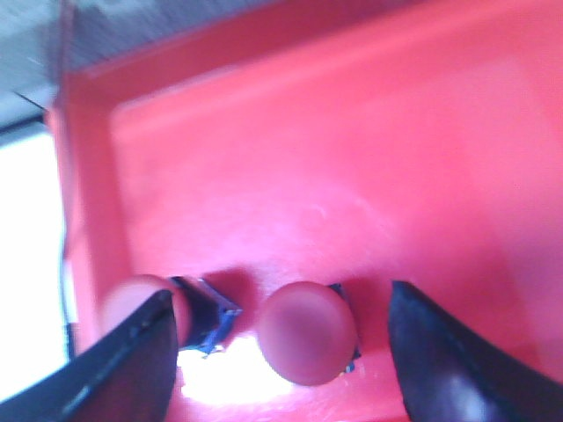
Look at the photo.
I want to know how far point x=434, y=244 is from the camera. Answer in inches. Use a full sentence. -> Point x=434, y=244 lies at roughly 9.1 in from the camera.
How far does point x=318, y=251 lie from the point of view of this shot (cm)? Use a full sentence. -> The camera is separated from point x=318, y=251 by 24.3 cm.
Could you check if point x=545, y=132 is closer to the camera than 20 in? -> Yes.
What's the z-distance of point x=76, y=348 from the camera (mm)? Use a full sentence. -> The distance from the camera to point x=76, y=348 is 247 mm.
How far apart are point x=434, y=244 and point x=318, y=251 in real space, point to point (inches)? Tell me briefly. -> Straight-line distance, point x=434, y=244 to point x=318, y=251: 2.4 in.
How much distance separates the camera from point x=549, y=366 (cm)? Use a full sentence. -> Relative to the camera, point x=549, y=366 sits at a depth of 20.8 cm.
